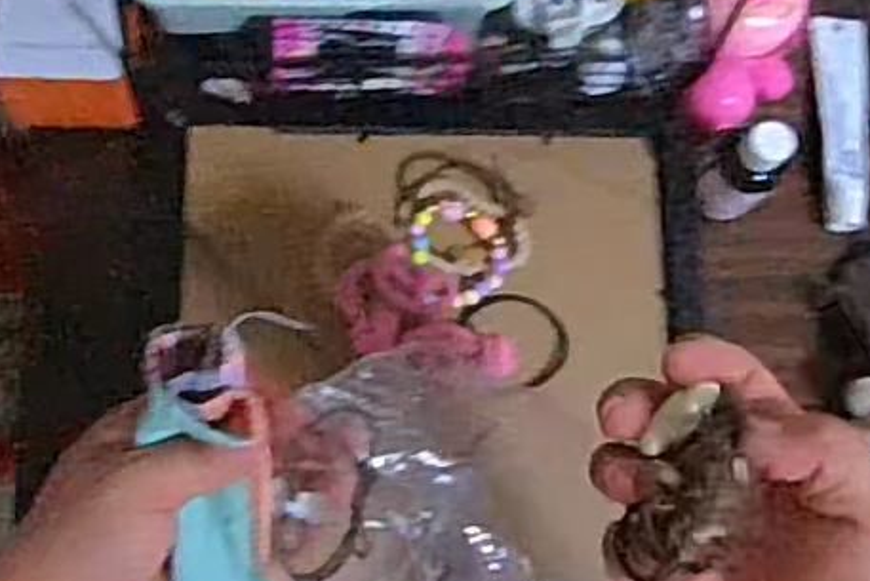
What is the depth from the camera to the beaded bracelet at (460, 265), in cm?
53.9
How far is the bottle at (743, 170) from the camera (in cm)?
52.4
